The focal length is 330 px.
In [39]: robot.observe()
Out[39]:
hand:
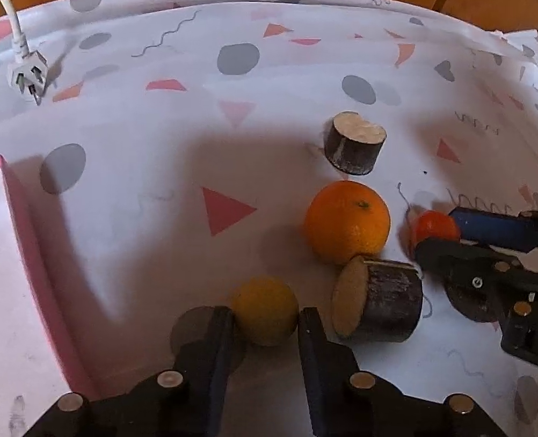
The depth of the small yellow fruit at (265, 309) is 115 millimeters.
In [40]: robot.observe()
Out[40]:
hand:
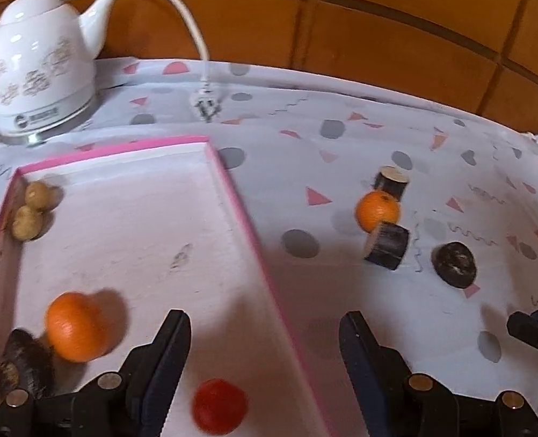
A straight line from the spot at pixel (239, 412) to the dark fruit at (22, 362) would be 117 millimeters long.
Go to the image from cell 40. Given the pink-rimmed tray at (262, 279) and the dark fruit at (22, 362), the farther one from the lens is the pink-rimmed tray.
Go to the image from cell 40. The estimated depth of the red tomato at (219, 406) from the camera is 142 millimeters.
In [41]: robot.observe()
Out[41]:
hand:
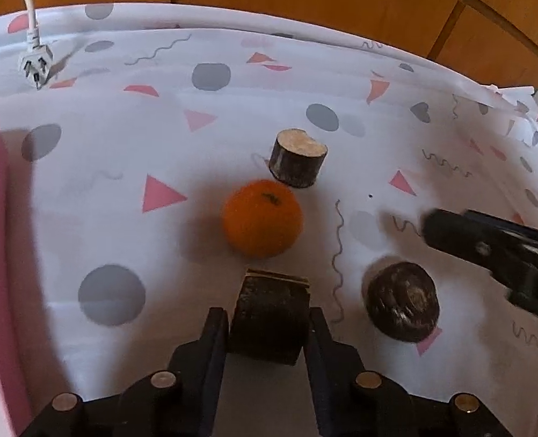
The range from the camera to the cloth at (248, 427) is 114 millimeters.
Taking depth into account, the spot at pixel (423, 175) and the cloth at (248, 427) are 246 millimeters apart.
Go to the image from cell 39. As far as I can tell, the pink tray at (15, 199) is 110 millimeters from the camera.
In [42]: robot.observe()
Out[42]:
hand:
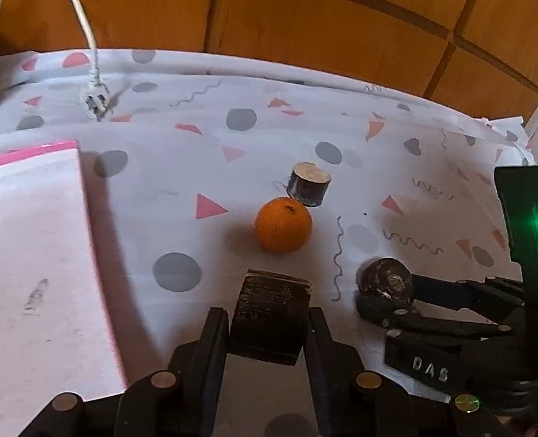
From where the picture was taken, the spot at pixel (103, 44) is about 348 millimeters away.
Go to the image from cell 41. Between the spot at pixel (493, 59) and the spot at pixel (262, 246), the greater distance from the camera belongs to the spot at pixel (493, 59).
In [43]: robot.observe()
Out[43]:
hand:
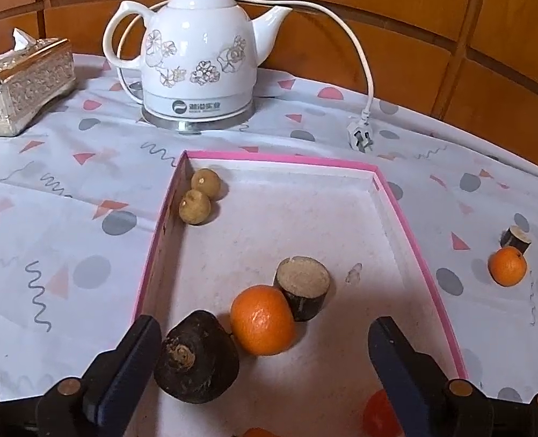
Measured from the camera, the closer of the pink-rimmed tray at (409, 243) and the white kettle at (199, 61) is the pink-rimmed tray.
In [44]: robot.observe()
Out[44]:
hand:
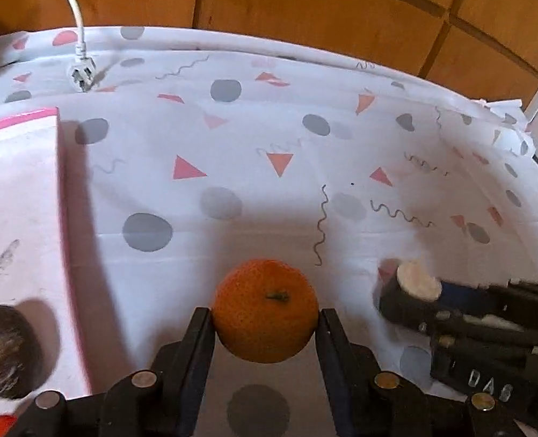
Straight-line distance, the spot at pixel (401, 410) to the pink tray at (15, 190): 247 millimeters.
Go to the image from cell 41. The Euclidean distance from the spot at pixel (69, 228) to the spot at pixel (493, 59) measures 678 millimeters.
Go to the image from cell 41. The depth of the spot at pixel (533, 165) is 411 millimeters.
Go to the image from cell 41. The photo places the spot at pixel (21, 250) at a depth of 127 millimeters.
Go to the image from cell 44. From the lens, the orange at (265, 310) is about 101 millimeters away.
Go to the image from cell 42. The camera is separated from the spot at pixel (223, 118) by 317 millimeters.
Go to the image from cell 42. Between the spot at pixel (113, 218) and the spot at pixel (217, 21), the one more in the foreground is the spot at pixel (113, 218).
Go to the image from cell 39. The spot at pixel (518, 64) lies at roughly 362 millimeters from the camera.
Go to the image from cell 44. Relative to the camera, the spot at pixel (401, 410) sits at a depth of 63 millimeters.
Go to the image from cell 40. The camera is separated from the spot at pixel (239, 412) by 145 millimeters.
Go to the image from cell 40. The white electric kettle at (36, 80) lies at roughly 268 millimeters from the camera.
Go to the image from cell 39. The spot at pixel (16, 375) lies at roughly 95 millimeters from the camera.
